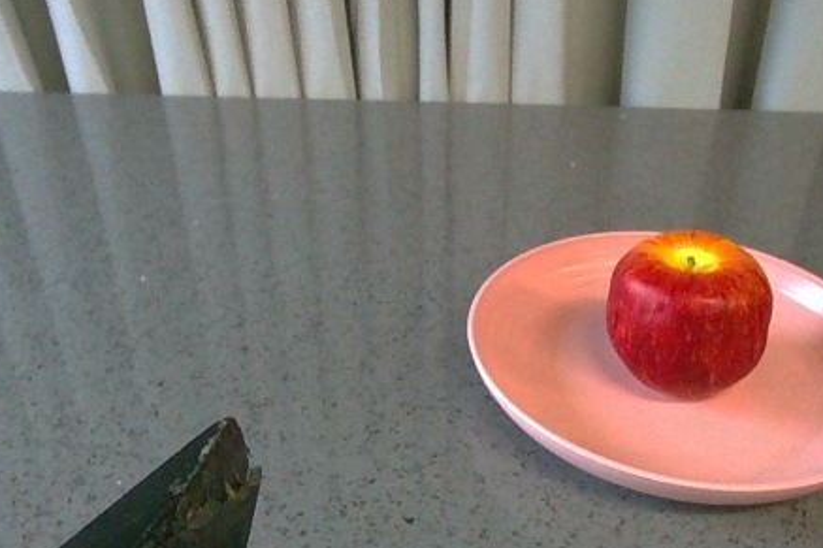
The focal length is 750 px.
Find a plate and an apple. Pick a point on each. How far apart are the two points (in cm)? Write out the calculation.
Plate: pixel (793, 430), depth ≈ 31.8 cm
Apple: pixel (690, 292), depth ≈ 30.3 cm
Gap in the image plane ≈ 7.6 cm
Depth gap = 31.8 − 30.3 = 1.5 cm
Total distance = √(gap in the image plane² + depth gap²) = √(7.6² + 1.5²) = 7.7 cm
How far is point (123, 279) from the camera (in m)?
0.429
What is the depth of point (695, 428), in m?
0.319
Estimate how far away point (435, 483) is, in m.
0.295
